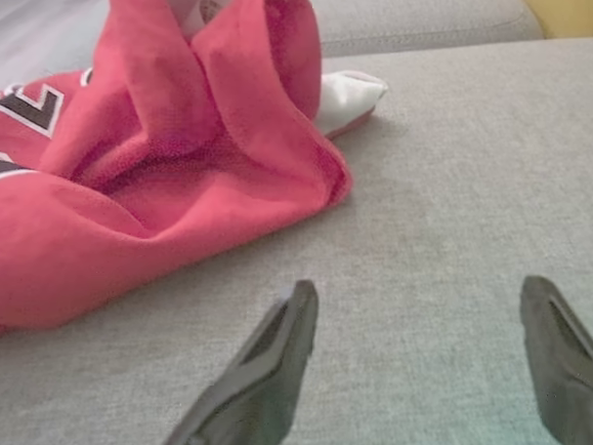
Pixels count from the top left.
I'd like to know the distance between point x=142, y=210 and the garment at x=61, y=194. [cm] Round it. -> about 3 cm
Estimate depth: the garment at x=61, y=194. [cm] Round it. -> about 18 cm
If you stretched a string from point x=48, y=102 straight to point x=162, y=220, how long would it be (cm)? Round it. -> about 9 cm
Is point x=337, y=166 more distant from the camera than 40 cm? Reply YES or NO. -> NO
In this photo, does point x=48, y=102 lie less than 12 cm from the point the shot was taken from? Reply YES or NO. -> NO
